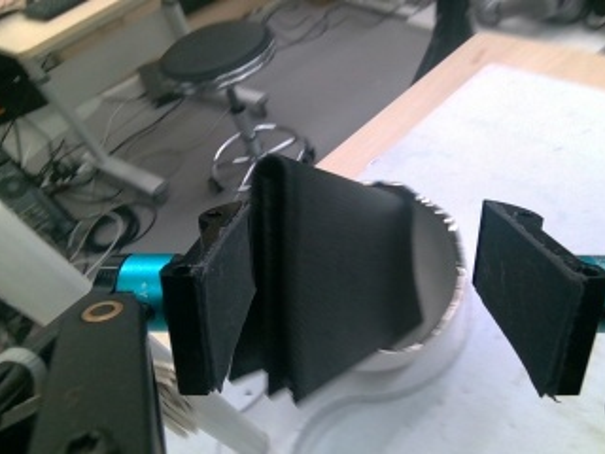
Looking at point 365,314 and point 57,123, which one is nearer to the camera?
point 365,314

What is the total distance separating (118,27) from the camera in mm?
1586

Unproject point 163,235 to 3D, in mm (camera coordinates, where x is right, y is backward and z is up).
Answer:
(-474, -1441, -30)

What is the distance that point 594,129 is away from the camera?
428 mm

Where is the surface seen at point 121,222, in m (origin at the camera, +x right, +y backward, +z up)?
(-0.648, -1.521, 0.017)

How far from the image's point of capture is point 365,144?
0.52m

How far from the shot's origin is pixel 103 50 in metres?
1.58

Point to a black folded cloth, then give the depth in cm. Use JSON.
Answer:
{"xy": [335, 284], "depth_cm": 18.0}

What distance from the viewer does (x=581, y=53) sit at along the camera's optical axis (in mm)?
542

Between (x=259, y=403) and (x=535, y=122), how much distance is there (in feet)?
1.38

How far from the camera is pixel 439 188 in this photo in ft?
1.40

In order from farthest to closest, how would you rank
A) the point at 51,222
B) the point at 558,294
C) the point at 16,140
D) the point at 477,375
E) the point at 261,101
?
the point at 16,140
the point at 261,101
the point at 51,222
the point at 477,375
the point at 558,294

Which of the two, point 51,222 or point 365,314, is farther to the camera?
point 51,222

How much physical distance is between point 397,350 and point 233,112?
44.09 inches

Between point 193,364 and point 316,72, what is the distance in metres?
1.94

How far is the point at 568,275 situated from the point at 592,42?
192.5cm

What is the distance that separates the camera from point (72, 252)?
4.771 feet

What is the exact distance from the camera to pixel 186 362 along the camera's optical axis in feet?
0.26
